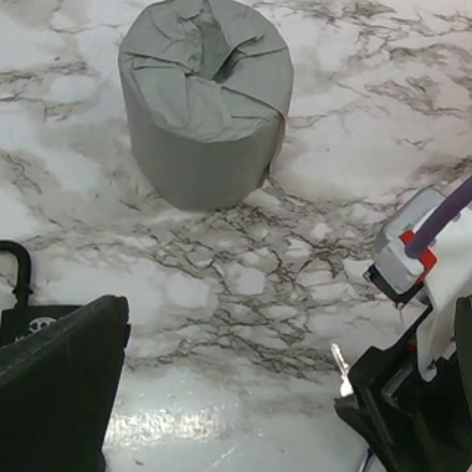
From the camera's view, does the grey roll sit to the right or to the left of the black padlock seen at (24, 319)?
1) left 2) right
2) right
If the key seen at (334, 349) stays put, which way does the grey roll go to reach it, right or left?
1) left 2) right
2) right
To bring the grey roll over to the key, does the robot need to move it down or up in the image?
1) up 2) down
2) down
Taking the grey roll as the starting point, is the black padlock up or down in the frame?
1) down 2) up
1) down
